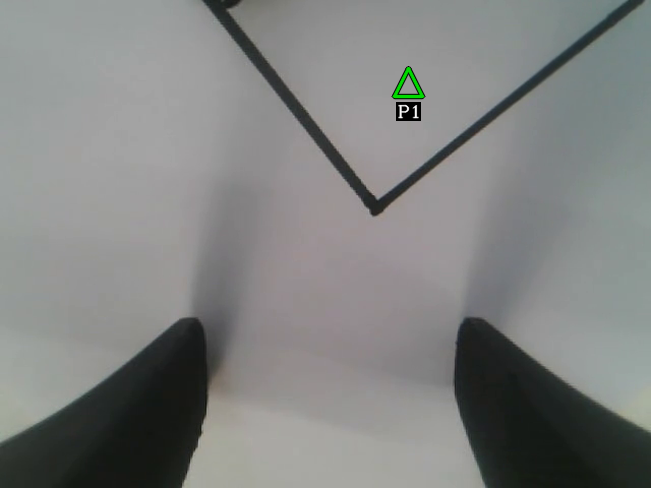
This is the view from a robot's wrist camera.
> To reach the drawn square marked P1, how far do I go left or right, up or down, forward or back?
1.9 centimetres right, then 6.0 centimetres up, then 2.8 centimetres forward
